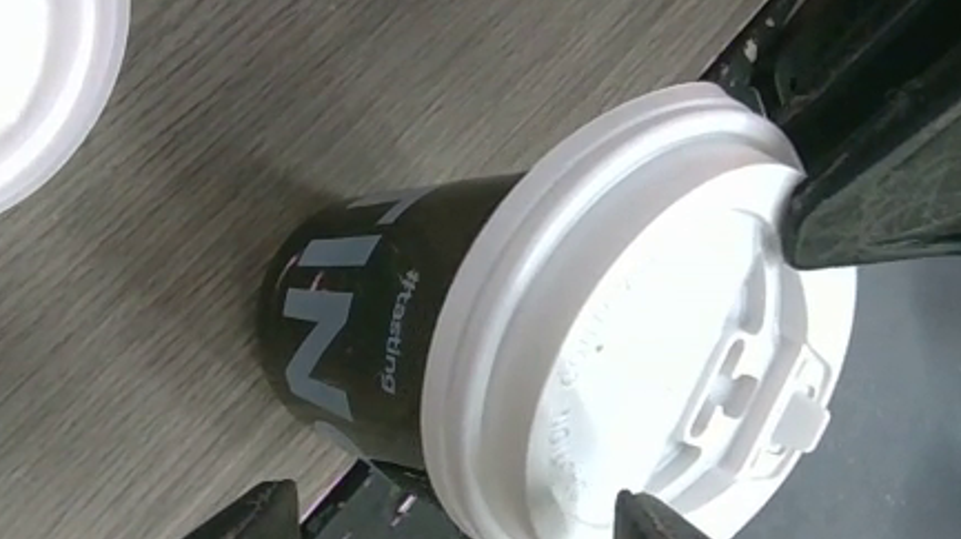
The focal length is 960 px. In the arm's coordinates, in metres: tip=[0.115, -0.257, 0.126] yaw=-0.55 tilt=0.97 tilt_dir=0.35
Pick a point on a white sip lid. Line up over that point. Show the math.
White sip lid: at (642, 344)
Going straight down, the gripper lands at: (441, 496)
Error right in the picture ≈ 0.028 m
Error up in the picture ≈ 0.024 m
Picture right, in the arm's axes = (cos(yaw), sin(yaw)) = (cos(-0.55), sin(-0.55)) = (0.853, -0.523)
Picture up, in the arm's axes = (-sin(yaw), cos(yaw)) = (0.523, 0.853)
Move = error right × picture right + error up × picture up = 0.028 × (0.853, -0.523) + 0.024 × (0.523, 0.853) = (0.036, 0.006) m
Target = tip + move = (0.115, -0.257) + (0.036, 0.006) = (0.151, -0.251) m
Distance to move = √(0.036² + 0.006²) = 0.036 m
Lined up to begin with (within 0.02 m)? 0.036 ≥ 0.02, so no
